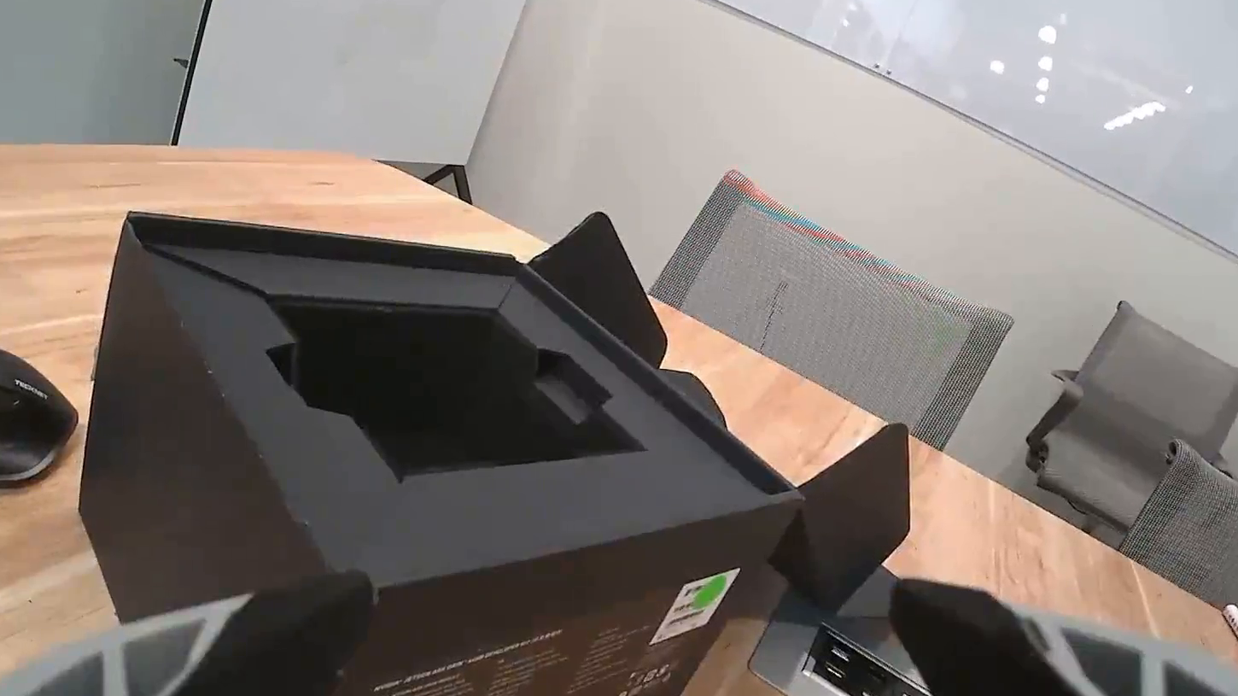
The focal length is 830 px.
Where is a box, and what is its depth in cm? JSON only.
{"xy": [403, 414], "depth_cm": 41.9}
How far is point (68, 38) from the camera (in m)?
1.842
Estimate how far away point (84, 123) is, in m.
1.995
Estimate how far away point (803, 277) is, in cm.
112.9
